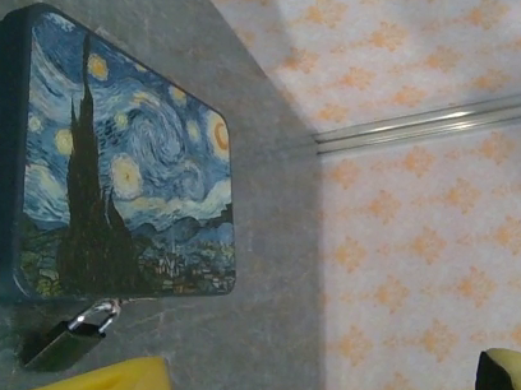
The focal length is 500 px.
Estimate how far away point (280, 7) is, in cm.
60.0
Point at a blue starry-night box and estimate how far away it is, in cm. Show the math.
Location: (124, 166)
Opposite edges: (67, 17), (78, 297)
Span in the image = sqrt((78 - 67)**2 + (297 - 17)**2) = 280 px
Actual span ~ 12.7 cm
Distance = focal length * actual span / span in the image = 500 * 12.7 / 280 = 22.7 cm
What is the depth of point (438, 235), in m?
0.766
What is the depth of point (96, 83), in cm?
24.1
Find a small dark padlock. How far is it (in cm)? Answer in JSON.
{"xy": [70, 339], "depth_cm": 26.5}
